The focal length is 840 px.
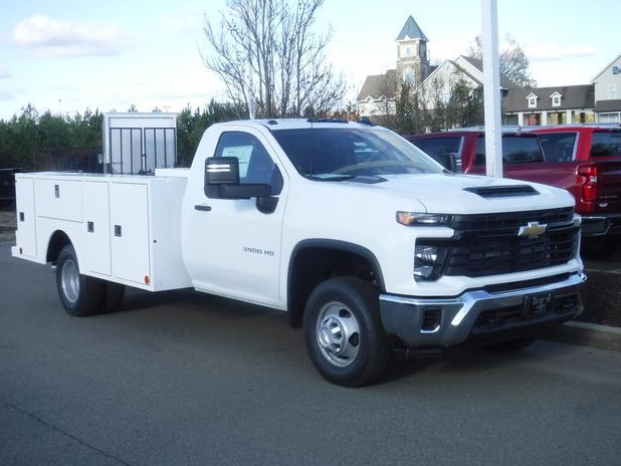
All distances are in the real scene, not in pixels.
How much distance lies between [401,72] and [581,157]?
16028 mm

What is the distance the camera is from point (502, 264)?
239 inches

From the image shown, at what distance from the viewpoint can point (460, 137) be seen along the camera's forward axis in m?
12.5

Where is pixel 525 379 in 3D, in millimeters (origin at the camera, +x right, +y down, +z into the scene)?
(1678, 1144, 6609)

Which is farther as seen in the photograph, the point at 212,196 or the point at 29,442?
the point at 212,196

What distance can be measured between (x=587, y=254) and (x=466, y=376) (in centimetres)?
696

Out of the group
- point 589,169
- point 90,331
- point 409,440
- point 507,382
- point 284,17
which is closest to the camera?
point 409,440

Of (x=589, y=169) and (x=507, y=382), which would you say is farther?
(x=589, y=169)

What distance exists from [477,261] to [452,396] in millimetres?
1049

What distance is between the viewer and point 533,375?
673 cm

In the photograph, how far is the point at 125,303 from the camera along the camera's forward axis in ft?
33.9

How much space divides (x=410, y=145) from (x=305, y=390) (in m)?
2.82

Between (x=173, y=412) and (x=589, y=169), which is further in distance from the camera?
(x=589, y=169)

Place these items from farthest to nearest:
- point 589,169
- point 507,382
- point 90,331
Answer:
point 589,169
point 90,331
point 507,382

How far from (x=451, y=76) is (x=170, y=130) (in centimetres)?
1188

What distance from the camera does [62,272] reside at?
9.74 meters

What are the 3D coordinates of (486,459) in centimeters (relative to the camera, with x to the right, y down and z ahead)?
(103, 132, 492)

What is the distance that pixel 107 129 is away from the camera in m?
19.7

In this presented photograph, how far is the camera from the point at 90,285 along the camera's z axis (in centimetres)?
932

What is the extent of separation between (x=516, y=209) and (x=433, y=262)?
30.5 inches

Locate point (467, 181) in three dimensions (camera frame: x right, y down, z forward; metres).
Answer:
(1.25, -0.41, 6.72)

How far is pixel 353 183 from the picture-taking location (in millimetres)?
6541

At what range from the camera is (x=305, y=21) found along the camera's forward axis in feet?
50.9
